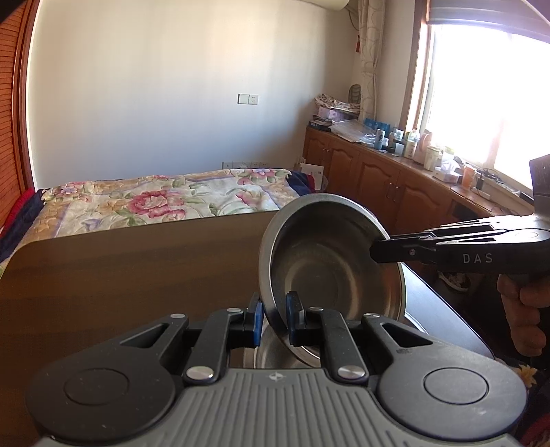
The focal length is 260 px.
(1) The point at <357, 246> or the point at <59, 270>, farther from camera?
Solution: point at <59, 270>
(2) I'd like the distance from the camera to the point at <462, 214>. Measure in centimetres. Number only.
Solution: 105.6
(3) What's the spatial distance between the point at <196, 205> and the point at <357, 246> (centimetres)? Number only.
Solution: 98.6
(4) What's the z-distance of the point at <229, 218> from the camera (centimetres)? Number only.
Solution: 46.2
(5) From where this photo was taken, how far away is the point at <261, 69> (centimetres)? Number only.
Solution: 177.0
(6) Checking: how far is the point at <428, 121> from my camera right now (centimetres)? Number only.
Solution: 157.3
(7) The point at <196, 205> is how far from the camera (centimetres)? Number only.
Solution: 108.4
